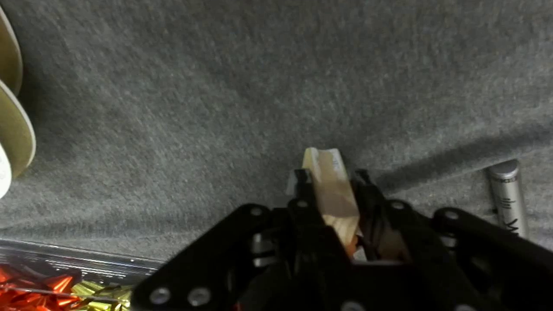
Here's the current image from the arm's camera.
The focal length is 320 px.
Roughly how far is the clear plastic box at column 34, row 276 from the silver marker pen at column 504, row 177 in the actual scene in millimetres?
326
